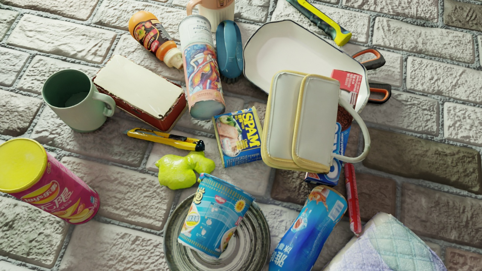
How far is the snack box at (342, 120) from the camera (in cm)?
62.5
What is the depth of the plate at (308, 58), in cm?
69.5
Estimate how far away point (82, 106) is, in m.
0.593
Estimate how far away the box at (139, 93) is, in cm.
66.7
